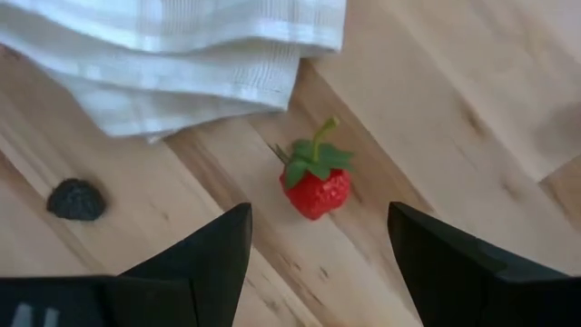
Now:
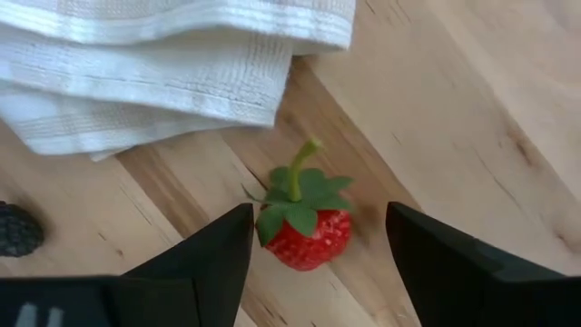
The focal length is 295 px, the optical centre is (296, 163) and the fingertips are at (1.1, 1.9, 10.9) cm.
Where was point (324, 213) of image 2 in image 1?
[334, 171]
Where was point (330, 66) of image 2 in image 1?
[328, 64]
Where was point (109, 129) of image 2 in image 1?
[166, 115]
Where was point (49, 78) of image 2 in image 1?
[127, 78]
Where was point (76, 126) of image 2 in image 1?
[143, 113]
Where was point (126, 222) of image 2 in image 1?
[171, 192]
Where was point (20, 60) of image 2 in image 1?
[107, 66]
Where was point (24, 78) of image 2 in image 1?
[110, 78]
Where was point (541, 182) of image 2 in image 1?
[488, 146]
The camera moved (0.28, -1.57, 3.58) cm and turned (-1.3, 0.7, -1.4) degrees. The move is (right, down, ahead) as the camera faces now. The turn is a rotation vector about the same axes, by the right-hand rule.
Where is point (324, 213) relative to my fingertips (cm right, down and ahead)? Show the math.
In image 1: (334, 171)
Lens distortion: small
Corrected for the turn = (334, 171) rotated by (1.3, -0.7, 1.4) degrees = (330, 165)
Parallax in y = 165 - 213 = -48 px
Pixels from centre = 165 - 163 = 2 px
Depth = (focal length × move down - pixels from centre × move ahead) / parallax = (295 × (-1.57) - 2 × 3.58) / (-48) = (-463.15 - 7.16) / (-48) = -470.31 / (-48) = 9.8 cm
Right of the camera = (x - centre x) × depth / focal length = (324 - 296) × 9.8 / 295 = 0.9 cm
Down from the camera = (y - centre y) × depth / focal length = (213 - 163) × 9.8 / 295 = 1.7 cm
From the fingertips = (right, down, depth) - fingertips = (0.9, 1.7, 9.8) - (1.1, 1.9, 10.9) = (-0.2, -0.2, -1.1) cm
Between the fingers? yes
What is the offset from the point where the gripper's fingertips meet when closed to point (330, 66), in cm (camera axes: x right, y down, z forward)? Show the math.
In image 1: (328, 64)
Lens distortion: small
Corrected for the turn = (328, 64) rotated by (1.3, -0.7, 1.4) degrees = (327, 57)
Parallax in y = 57 - 66 = -9 px, too small to triangulate
Estimated depth ≈ 10.7 cm
Right of the camera = (x - centre x) × depth / focal length = (330 - 296) × 10.7 / 295 = 1.2 cm
Down from the camera = (y - centre y) × depth / focal length = (66 - 163) × 10.7 / 295 = -3.5 cm
From the fingertips = (right, down, depth) - fingertips = (1.2, -3.5, 10.7) - (1.1, 1.9, 10.9) = (0.1, -5.4, -0.2) cm
Between the fingers? no
